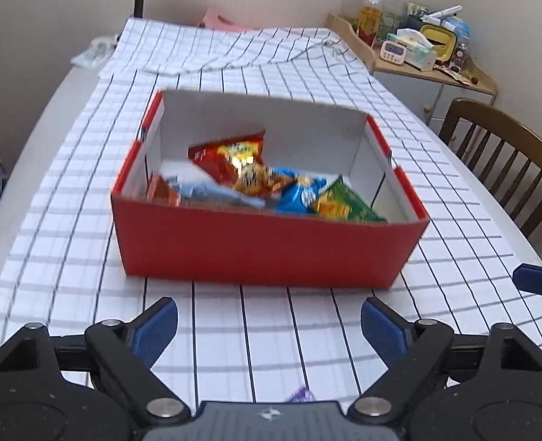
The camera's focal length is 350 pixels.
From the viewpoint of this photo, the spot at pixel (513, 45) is 961 mm away.
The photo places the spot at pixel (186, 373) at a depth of 274 mm.
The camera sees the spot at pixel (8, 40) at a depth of 808 mm.
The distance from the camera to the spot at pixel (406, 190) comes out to 342 mm.
